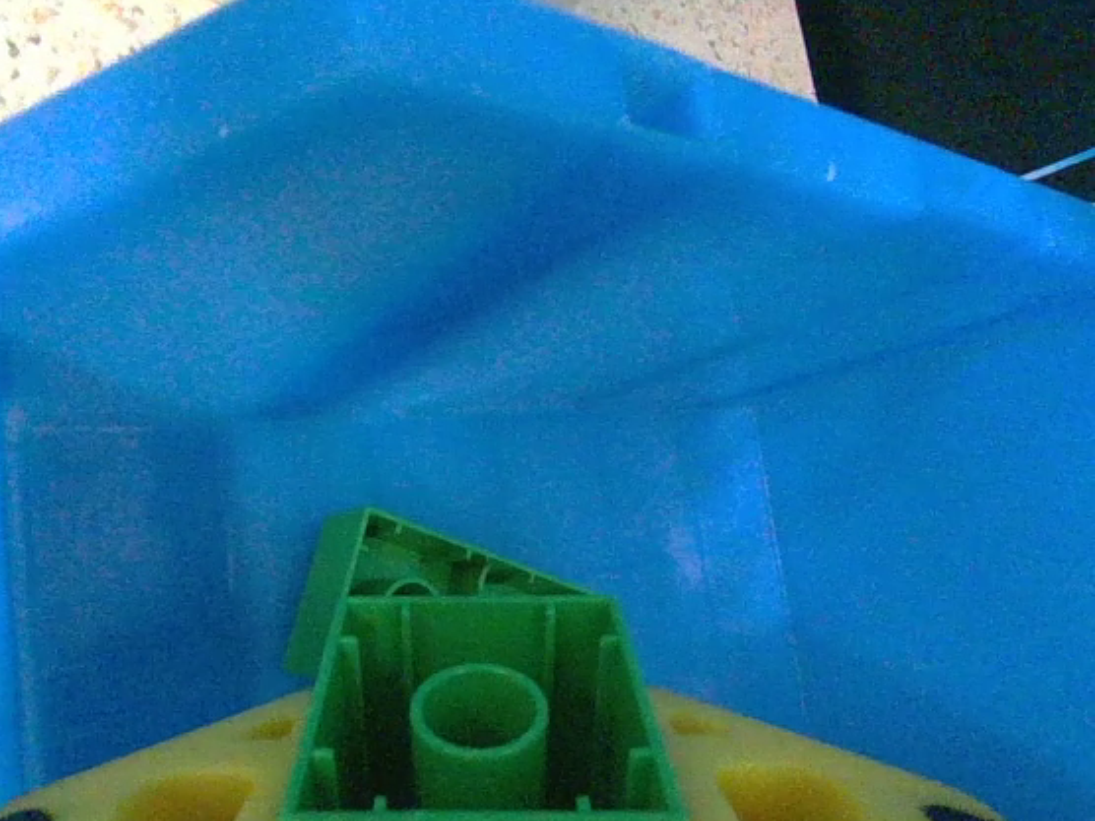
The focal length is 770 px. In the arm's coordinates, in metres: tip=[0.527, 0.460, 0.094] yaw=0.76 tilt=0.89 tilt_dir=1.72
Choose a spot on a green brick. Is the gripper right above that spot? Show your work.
Green brick: at (483, 717)
Where the gripper would land: (479, 727)
Error right in the picture ≈ -0.004 m
Error up in the picture ≈ 0.002 m
Picture right, in the arm's axes = (cos(yaw), sin(yaw)) = (cos(0.76), sin(0.76)) = (0.725, 0.689)
Picture up, in the arm's axes = (-sin(yaw), cos(yaw)) = (-0.689, 0.725)
Move = error right · picture right + error up · picture up = -0.004 · (0.725, 0.689) + 0.002 · (-0.689, 0.725) = (-0.004, -0.001) m
New position = tip + move = (0.527, 0.460) + (-0.004, -0.001) = (0.523, 0.459) m
Length of the move = √((-0.004)² + (-0.001)²) = 0.004 m
Lined up (within 0.02 m)? 0.004 < 0.02, so yes
